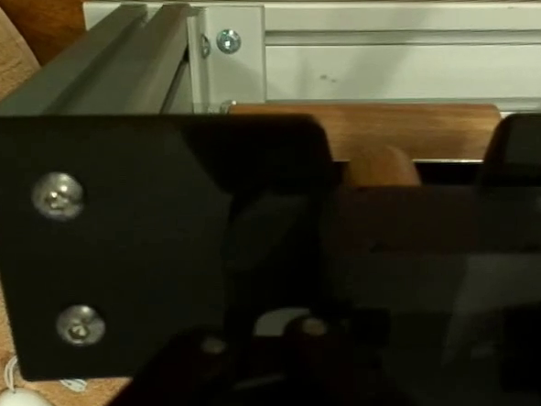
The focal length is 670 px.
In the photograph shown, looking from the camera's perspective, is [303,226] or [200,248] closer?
[303,226]

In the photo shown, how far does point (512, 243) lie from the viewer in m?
0.14

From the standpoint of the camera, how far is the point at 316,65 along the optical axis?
0.39 meters

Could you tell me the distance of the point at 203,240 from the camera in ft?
0.60

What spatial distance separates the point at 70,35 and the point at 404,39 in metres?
0.20

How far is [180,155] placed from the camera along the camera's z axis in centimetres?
17.5

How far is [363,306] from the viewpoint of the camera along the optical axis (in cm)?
13.8

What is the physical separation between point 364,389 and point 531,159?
4.23 inches

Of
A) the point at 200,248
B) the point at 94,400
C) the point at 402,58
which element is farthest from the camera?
the point at 94,400

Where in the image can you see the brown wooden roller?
(433, 130)

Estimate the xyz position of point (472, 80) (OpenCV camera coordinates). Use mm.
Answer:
(120, -73, 397)

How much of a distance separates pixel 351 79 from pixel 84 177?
9.77 inches

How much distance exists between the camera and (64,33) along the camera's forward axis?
42.5cm

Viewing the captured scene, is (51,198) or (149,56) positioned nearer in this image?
(51,198)

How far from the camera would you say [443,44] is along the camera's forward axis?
15.37 inches

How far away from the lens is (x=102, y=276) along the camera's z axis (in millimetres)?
187

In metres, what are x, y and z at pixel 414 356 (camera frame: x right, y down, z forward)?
(0.031, 0.033, 0.141)
